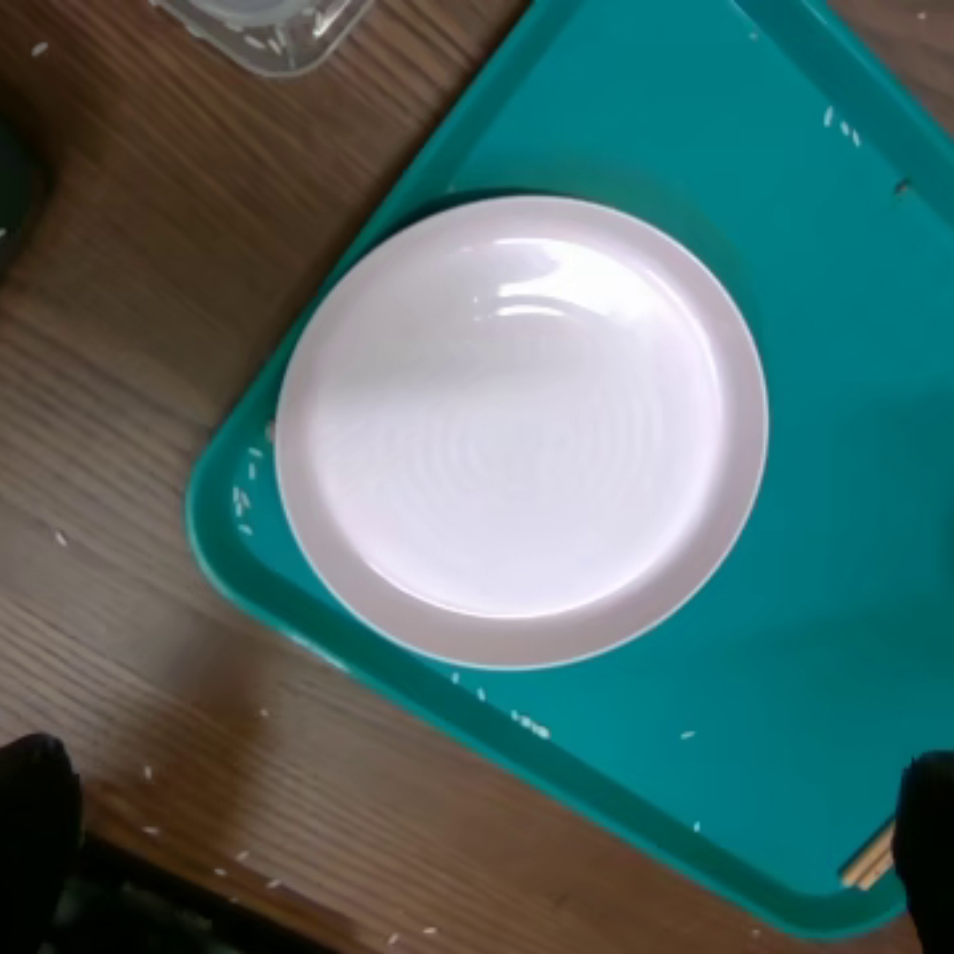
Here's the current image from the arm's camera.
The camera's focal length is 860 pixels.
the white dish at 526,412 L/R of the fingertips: Right
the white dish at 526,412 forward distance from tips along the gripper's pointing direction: 243 mm
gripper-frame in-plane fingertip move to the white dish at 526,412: Right 13 mm, then down 52 mm
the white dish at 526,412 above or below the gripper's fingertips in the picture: Above
